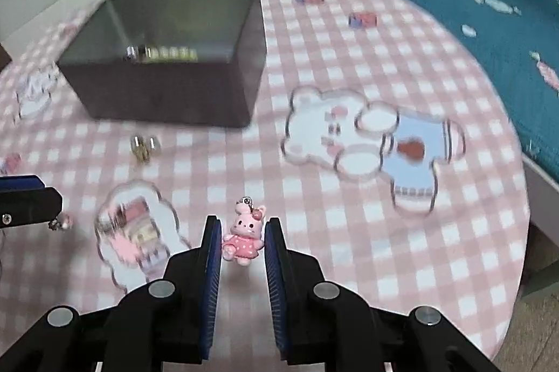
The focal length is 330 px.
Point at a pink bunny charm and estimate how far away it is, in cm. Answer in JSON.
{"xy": [242, 244], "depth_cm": 12.3}
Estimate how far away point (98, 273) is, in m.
0.19
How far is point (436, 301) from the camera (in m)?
0.15
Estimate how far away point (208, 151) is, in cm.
23.3
